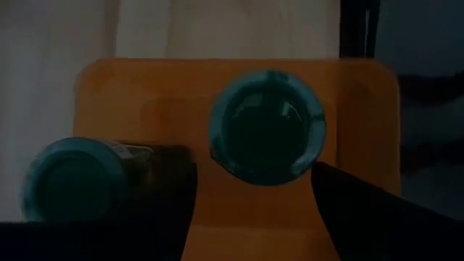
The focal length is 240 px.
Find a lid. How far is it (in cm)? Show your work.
Location: (76, 182)
Opposite edges: (25, 179), (125, 179)
Size in the image = 125 - 25 = 100 px
Actual size ≈ 4.1 cm
Distance = focal length · actual size / size in the image = 240 · 4.1 / 100 = 9.8 cm
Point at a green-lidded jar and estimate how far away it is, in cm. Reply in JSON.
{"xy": [266, 130], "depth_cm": 9.4}
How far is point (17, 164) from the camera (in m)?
0.210
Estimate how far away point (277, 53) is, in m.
0.201
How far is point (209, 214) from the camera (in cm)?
19.6
